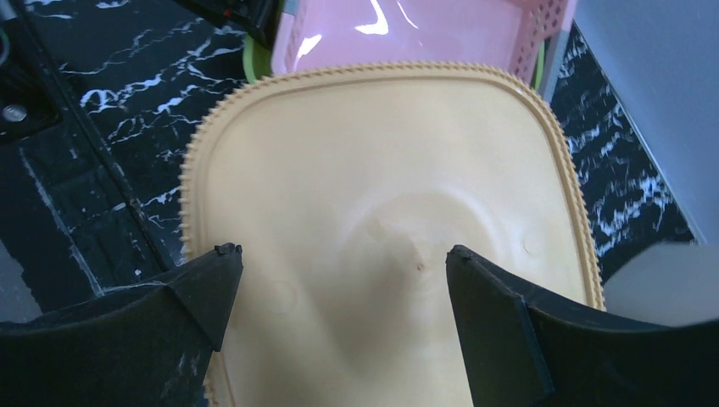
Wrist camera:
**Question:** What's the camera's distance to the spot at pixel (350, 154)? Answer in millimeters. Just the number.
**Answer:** 170

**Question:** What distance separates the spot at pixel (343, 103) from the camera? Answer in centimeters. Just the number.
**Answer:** 17.2

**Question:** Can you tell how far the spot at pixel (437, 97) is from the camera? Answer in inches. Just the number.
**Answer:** 7.3

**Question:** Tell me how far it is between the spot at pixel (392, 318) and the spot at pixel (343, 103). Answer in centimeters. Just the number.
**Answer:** 10.1

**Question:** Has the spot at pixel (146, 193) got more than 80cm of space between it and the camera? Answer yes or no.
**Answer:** No.

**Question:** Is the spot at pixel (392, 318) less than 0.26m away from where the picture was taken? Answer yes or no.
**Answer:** Yes.

